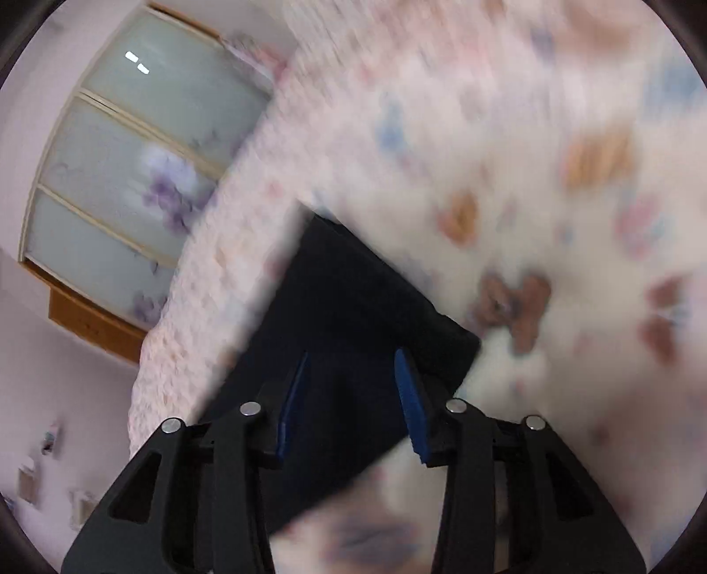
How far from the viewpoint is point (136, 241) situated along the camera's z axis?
5.420ft

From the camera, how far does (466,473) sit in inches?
1.90

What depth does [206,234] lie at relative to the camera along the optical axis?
92.6 centimetres

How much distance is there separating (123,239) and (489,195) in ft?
8.017

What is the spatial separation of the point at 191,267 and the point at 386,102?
37.46 inches

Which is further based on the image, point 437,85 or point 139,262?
point 139,262

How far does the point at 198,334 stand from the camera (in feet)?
1.309

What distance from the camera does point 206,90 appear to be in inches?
54.19

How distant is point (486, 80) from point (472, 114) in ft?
0.127

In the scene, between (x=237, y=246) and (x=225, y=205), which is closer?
(x=237, y=246)

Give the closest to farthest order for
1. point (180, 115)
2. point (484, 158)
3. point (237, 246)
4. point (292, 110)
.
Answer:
point (484, 158)
point (237, 246)
point (292, 110)
point (180, 115)

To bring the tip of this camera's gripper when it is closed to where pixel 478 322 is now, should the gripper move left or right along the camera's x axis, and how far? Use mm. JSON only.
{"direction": "right", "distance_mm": 46}

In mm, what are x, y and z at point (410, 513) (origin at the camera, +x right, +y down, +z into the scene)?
(21, 86, 75)

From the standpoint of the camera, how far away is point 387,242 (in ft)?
0.471

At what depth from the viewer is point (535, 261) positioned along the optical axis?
79mm

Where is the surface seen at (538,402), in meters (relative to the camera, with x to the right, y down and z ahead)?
(0.058, 0.036, 0.065)

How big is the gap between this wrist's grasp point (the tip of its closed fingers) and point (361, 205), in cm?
9.8

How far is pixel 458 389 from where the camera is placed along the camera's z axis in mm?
95

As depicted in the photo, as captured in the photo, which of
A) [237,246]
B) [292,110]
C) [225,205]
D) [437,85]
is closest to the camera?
[437,85]

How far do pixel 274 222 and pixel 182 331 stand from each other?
0.379 metres

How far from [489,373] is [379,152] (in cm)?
15.9

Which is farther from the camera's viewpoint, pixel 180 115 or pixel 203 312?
pixel 180 115

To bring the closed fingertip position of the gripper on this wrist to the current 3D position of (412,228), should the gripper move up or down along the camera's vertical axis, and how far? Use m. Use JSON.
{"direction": "up", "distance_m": 0.066}

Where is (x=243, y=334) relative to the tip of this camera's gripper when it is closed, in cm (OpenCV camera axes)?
(-11.3, 1.1, 12.7)

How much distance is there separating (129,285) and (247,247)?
2.258 m

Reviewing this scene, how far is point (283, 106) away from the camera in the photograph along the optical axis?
69.8cm

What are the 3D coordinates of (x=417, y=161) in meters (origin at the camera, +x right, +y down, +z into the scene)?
(0.036, -0.072, 0.141)
